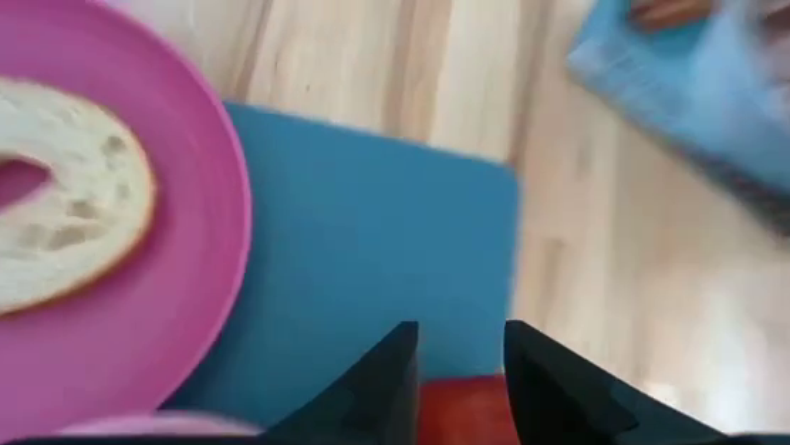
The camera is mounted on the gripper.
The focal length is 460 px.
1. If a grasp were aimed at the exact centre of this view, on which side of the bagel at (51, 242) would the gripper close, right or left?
right
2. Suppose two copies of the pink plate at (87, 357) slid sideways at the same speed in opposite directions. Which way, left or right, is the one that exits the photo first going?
left
